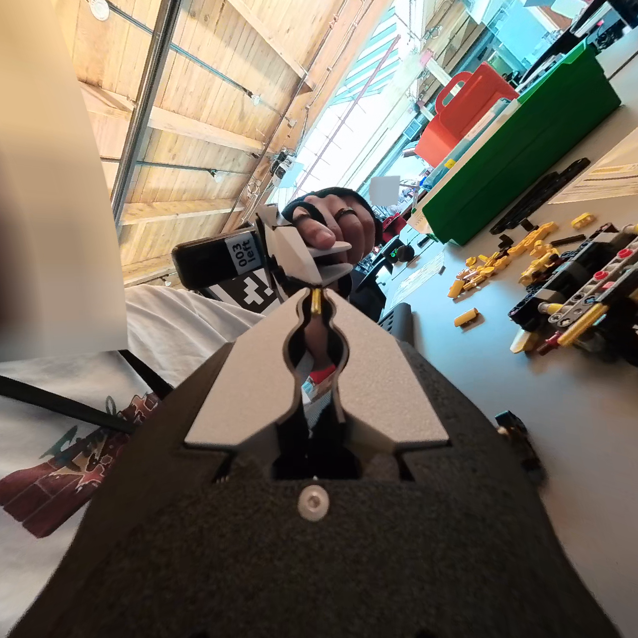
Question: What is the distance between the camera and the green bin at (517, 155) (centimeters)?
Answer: 42

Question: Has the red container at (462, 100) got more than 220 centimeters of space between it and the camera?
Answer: no

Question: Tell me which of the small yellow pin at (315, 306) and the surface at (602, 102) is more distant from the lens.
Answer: surface at (602, 102)

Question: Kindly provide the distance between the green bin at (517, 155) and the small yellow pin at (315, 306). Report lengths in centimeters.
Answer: 49

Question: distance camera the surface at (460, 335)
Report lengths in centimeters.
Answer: 28

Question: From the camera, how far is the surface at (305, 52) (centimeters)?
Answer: 399

